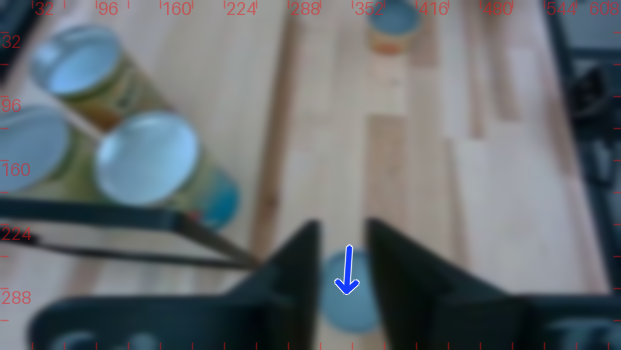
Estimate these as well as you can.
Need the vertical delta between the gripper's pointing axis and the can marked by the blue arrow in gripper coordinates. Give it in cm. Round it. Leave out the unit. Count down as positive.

12

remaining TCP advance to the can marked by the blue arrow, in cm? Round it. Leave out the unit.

11

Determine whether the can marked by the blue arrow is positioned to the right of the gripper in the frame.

yes

